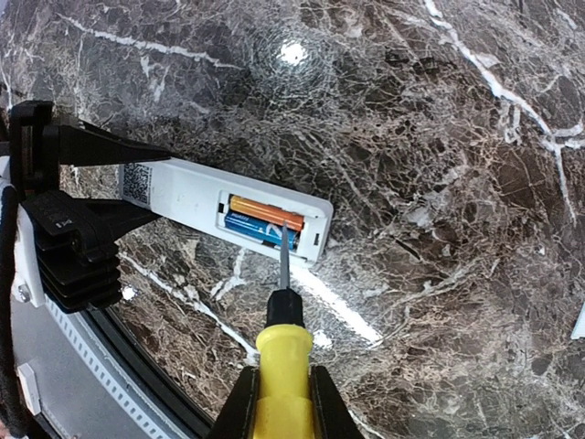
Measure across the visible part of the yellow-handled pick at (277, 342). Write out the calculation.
True size ≈ 1.7 cm
Opposite edges: (257, 342), (312, 342)
Size in the image = 312 - 257 = 55 px
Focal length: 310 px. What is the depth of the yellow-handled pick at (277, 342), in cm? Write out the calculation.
Distance = focal length × true size / size in the image = 310 × 1.7 / 55 = 9.6 cm
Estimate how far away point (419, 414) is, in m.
0.175
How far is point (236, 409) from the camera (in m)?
0.066
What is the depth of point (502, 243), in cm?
14.3
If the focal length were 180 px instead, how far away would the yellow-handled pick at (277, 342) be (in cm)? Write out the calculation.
Distance = focal length × true size / size in the image = 180 × 1.7 / 55 = 5.6 cm
